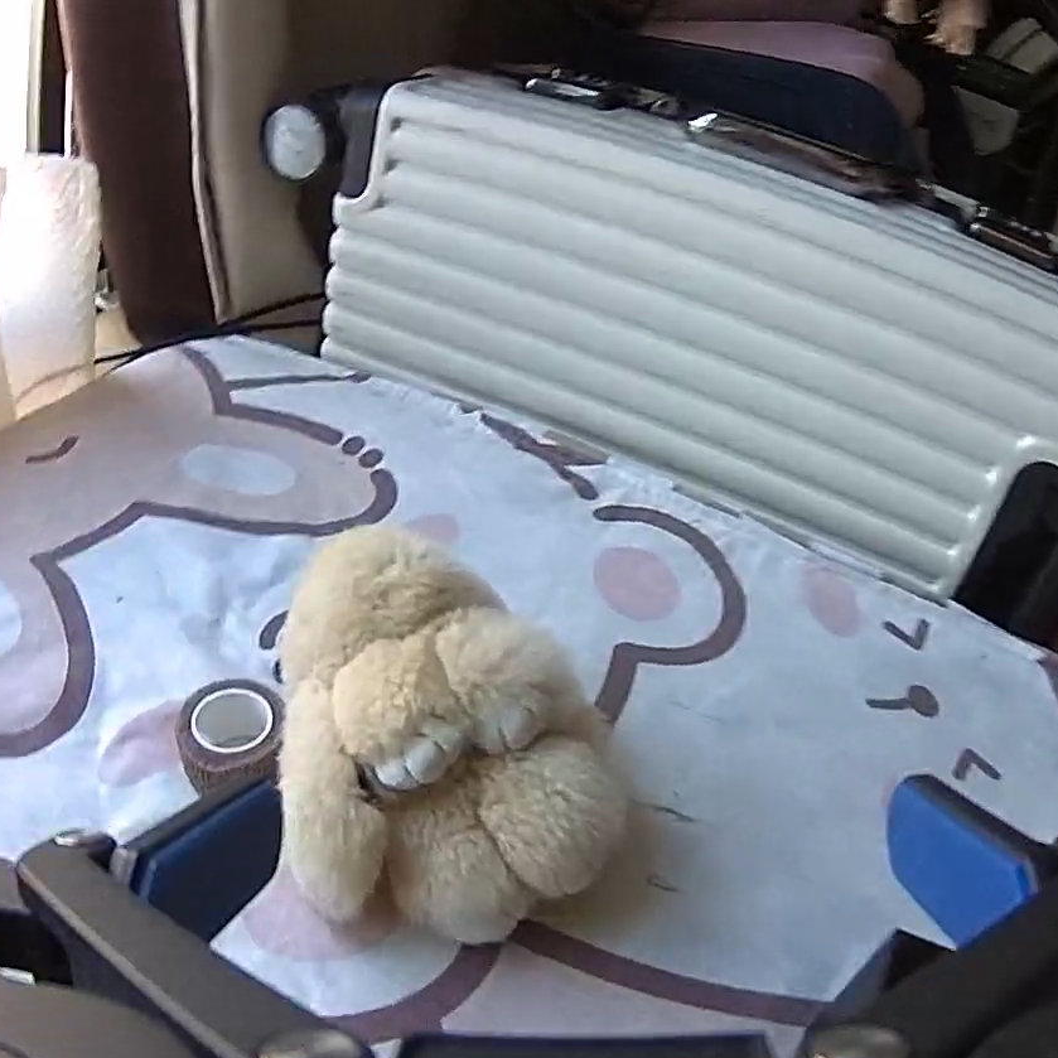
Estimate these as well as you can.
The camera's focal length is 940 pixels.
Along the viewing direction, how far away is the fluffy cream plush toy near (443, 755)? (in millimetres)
I'd estimate 275 mm.
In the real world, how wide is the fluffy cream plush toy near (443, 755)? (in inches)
4.1 in, roughly.
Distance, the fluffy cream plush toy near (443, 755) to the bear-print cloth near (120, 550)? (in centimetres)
Straight line: 22.3 cm.
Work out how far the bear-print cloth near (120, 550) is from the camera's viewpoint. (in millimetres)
I'd estimate 399 mm.
